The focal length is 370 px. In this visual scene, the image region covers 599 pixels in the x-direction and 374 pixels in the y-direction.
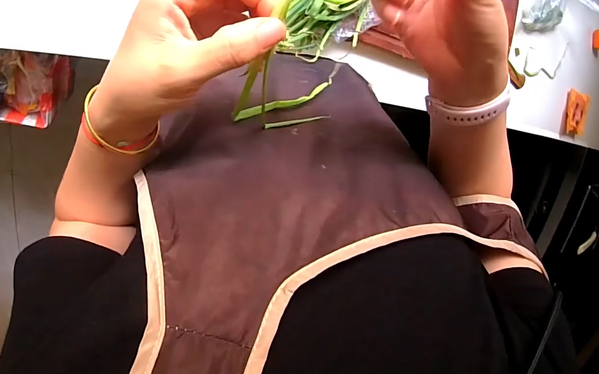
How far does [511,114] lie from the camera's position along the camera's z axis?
657mm

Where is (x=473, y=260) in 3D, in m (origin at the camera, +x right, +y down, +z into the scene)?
(0.127, 0.057, 0.241)

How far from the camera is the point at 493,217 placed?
28.6cm

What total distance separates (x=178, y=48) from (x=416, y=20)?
0.14m

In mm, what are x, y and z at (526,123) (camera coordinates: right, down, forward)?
(506, -107, 684)

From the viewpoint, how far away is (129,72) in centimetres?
17.1

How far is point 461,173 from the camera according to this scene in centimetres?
29.2

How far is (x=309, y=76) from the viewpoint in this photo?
0.39 m

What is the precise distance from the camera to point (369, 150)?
282 millimetres

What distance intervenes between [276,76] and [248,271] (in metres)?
0.23

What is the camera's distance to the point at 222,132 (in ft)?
0.88

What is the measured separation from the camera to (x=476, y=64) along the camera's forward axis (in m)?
0.19

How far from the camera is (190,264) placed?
0.622 feet

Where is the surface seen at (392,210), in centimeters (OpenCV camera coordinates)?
(6.3, 1.7, 24.1)
